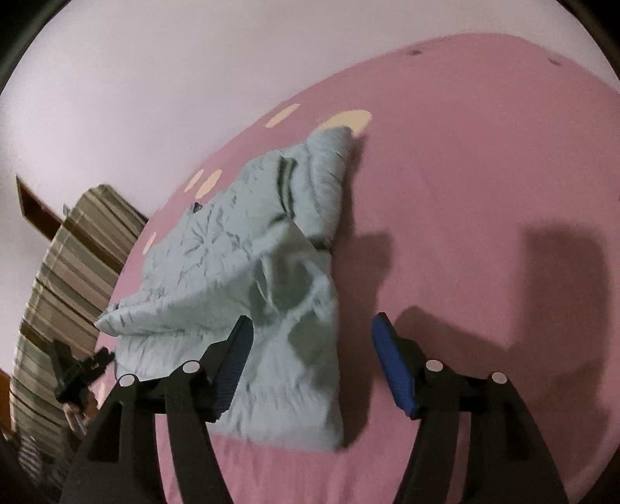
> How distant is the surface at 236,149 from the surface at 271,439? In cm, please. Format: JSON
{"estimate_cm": 66}
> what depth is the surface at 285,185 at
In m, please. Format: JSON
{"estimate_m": 0.21}
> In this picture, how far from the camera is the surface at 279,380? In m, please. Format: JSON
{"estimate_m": 0.12}
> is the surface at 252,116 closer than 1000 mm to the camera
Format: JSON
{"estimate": true}
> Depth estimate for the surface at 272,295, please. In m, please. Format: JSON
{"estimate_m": 0.13}
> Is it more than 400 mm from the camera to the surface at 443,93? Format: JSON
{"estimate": false}
